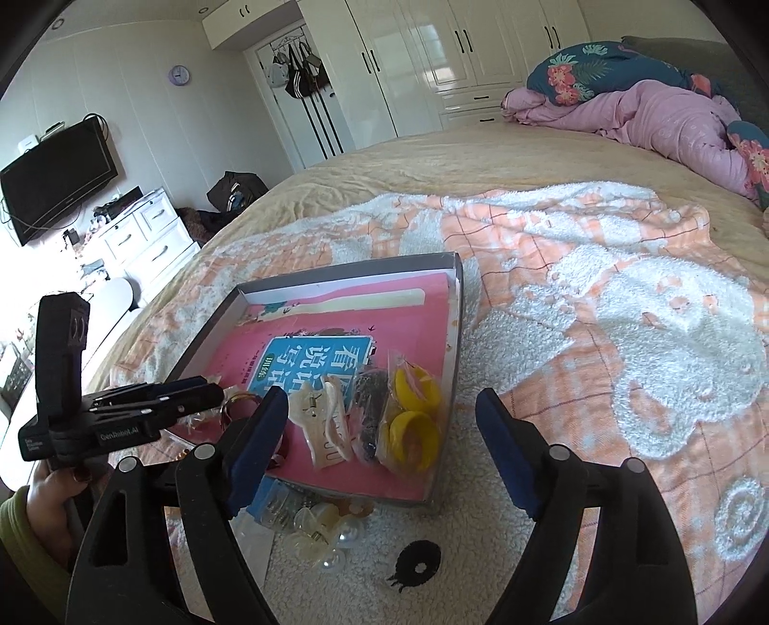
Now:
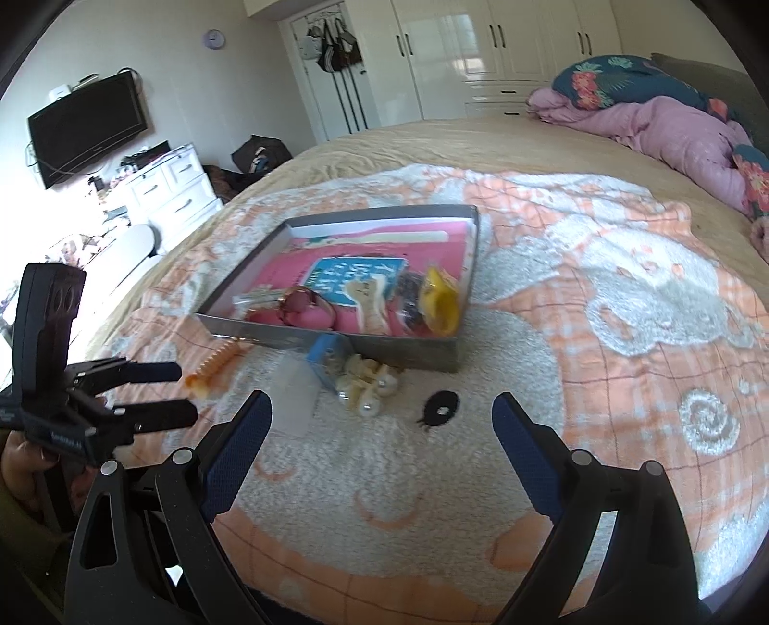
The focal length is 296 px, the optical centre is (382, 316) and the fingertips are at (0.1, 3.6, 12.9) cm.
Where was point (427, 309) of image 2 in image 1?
[391, 447]
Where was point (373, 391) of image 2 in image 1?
[331, 549]
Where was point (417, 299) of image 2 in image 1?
[379, 425]
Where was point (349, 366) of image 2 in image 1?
[298, 521]
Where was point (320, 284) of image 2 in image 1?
[271, 378]
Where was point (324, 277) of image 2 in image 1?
[276, 368]
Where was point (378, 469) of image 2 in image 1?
out of view
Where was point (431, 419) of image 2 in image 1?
[406, 578]
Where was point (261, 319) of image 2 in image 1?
[209, 427]
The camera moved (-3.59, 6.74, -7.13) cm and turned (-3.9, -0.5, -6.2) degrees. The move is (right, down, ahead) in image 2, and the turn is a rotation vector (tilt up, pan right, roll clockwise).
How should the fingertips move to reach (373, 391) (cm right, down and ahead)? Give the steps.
Match in image 1: (331, 549)
Lens distortion: too large to triangulate
Depth by eye ~ 20.8 cm
Right of the camera = (x - centre x) * depth / focal length = (373 - 382) * 20.8 / 296 = -0.6 cm
Down from the camera = (y - centre y) * depth / focal length = (391 - 316) * 20.8 / 296 = 5.3 cm
From the fingertips = (right, down, depth) - fingertips = (-0.6, 5.3, 20.8) - (0.1, 3.6, 12.9) = (-0.7, 1.7, 7.9) cm
Would closing now pinch that exact spot? no
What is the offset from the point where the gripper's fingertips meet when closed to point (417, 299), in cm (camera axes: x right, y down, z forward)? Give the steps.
Match in image 1: (379, 425)
Lens distortion: small
With the camera's turn undone = (379, 425) rotated by (3.9, 0.5, 6.2) degrees = (371, 402)
Disparity in y = 402 - 299 = 103 px
Pixels from centre = 402 - 316 = 86 px
Depth = (focal length * move down - pixels from centre * move ahead) / disparity = (296 * 6.74 - 86 * (-7.13)) / 103 = (1995.04 - (-613.18)) / 103 = 2608.22 / 103 = 25.3 cm
Right of the camera = (x - centre x) * depth / focal length = (417 - 382) * 25.3 / 296 = 3.0 cm
Down from the camera = (y - centre y) * depth / focal length = (299 - 316) * 25.3 / 296 = -1.5 cm
From the fingertips = (right, down, depth) - fingertips = (3.0, -1.5, 25.3) - (0.1, 3.6, 12.9) = (2.9, -5.1, 12.4) cm
Would closing now pinch that exact spot? no
